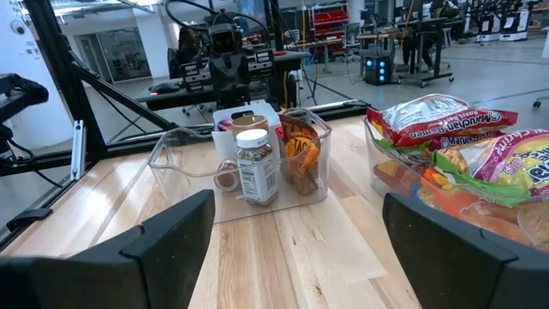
The horizontal offset in the image from the tool tip to the white-lidded spice jar at (254, 153) is 1.6in left.
The horizontal offset in the image from the tool tip to the white printed label at (258, 176) is 1.4in left.
Projected onto the approach axis, the distance from the fingertips to the white printed label at (258, 176) comes to 10.2in.
